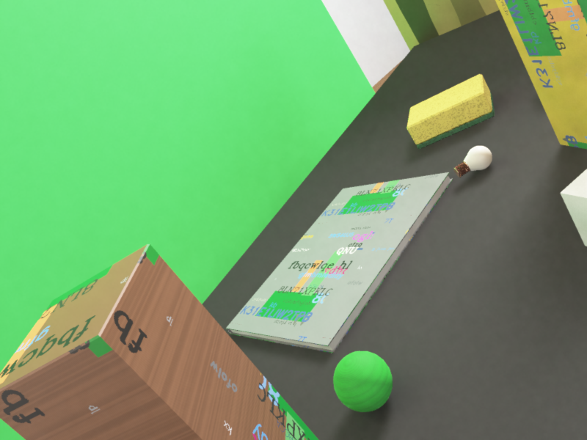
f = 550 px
[request] Compute the depth of the ball located at x=362, y=381 in camera coordinates.
A) 197 mm
B) 109 mm
C) 356 mm
[reply] C
[request] Compute the depth of the sponge located at x=450, y=111 in camera coordinates.
A) 637 mm
B) 1353 mm
C) 2873 mm
[reply] A
[request] Compute the depth of the bulb located at x=475, y=160 in camera coordinates.
A) 538 mm
B) 298 mm
C) 972 mm
[reply] A
